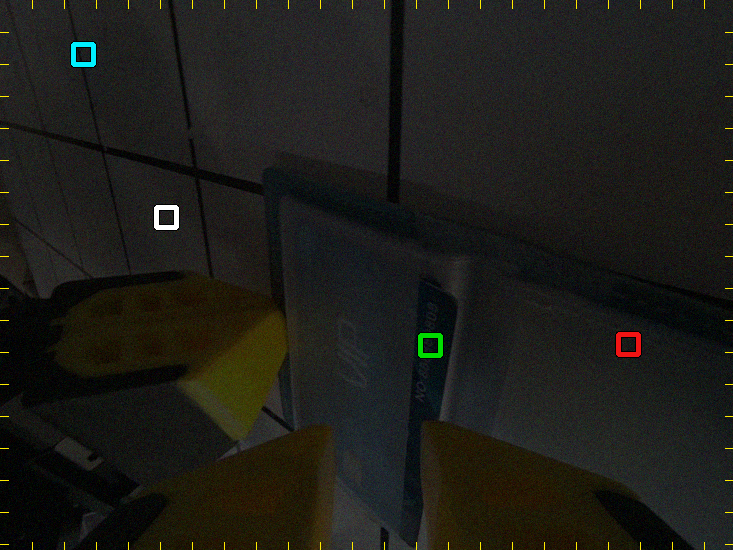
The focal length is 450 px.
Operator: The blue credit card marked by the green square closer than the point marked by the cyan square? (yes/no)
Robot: yes
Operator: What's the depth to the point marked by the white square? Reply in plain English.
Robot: Depth: 20.8 cm.
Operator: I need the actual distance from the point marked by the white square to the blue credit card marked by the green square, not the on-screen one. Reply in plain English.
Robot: 15.7 cm or so.
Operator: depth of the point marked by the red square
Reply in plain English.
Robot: Estimated at 8.2 cm.
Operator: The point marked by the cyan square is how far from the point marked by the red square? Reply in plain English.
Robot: They're about 25.8 cm apart.
